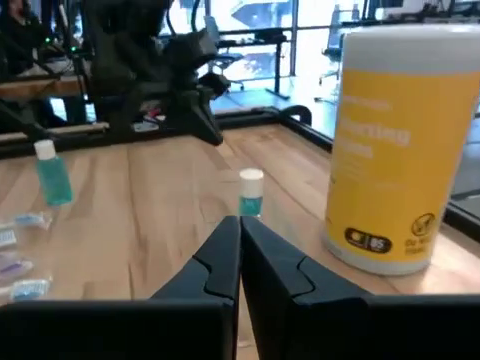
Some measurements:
1. What's the offset between my fingertips and the blue-bristled toothbrush near (27, 289), per axis of my own frame, in centimeters? Number only. Use signs: + is right and down and forward.
(-18.6, 15.0, 15.2)
2. What's the approach-axis offset to the white cap near (251, 175) from the fingertips, in centimeters? Number only.
17.8
3. Please say whether the white cap near (251, 175) lies to the right of the robot's hand.
Yep.
